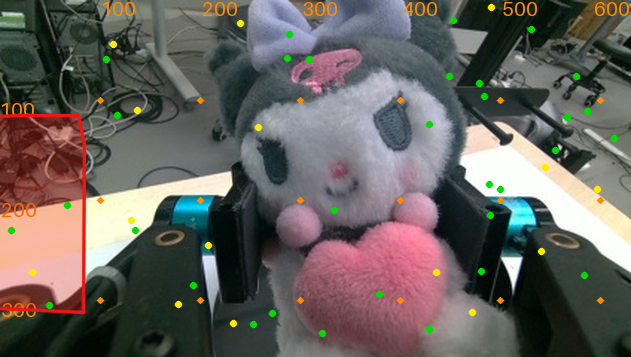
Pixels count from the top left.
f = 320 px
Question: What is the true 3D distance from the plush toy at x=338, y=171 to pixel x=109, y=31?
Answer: approx. 1.988 metres

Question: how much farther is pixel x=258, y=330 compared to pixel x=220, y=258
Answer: approx. 0.176 metres

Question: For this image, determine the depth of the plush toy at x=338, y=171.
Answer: approx. 0.085 metres

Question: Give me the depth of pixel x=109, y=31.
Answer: approx. 1.609 metres

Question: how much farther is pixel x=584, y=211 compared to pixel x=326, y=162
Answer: approx. 0.402 metres

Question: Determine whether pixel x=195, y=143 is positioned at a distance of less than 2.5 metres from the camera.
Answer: yes

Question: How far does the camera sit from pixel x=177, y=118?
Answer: approx. 1.368 metres

